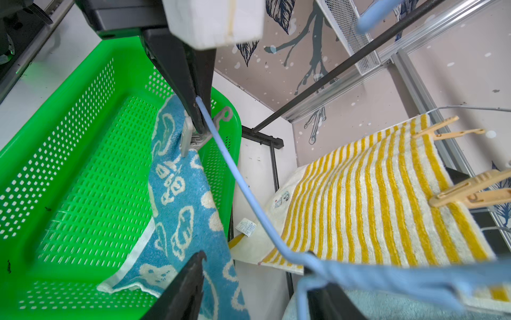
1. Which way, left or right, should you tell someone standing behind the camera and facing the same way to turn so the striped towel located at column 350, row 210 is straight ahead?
right
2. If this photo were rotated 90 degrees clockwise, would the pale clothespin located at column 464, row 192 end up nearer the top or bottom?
bottom
